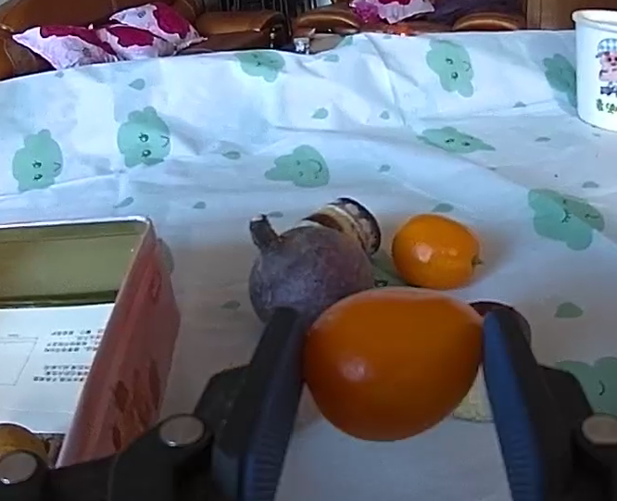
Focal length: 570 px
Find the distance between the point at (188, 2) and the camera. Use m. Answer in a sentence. From the viewpoint of this photo, the point at (188, 2) is 3.533 m away.
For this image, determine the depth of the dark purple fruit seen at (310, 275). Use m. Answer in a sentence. Seen from the camera, the dark purple fruit seen at (310, 275) lies at a depth of 0.209 m.
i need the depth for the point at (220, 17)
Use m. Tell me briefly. The depth of the point at (220, 17) is 3.530 m.
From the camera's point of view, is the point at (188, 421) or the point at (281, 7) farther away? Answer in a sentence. Of the point at (281, 7) and the point at (188, 421), the one with the larger depth is the point at (281, 7).
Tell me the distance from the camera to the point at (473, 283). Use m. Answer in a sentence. The distance between the camera and the point at (473, 283) comes out to 0.258 m.
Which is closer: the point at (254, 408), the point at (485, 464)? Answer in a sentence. Between the point at (254, 408) and the point at (485, 464), the one that comes first in depth is the point at (254, 408).
